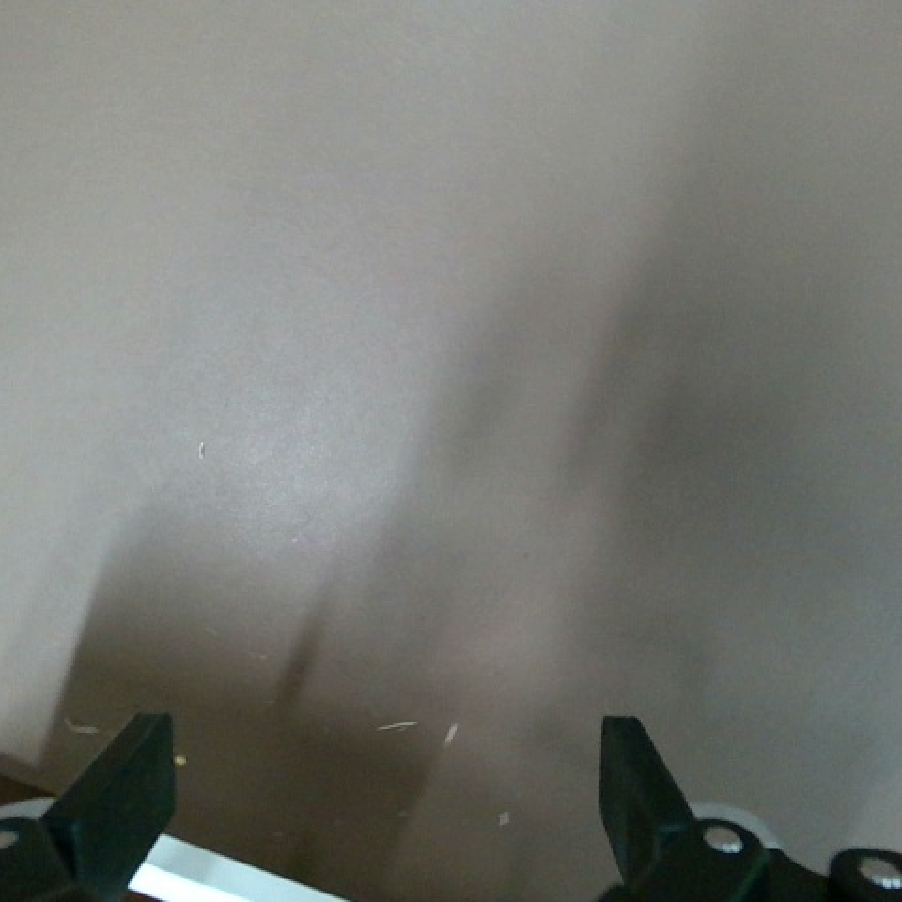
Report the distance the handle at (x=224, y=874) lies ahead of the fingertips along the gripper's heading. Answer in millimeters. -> 142 millimeters forward.
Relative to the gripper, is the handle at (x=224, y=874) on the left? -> yes
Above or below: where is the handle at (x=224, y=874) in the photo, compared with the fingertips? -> Below.
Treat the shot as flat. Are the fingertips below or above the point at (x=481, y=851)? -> Above.
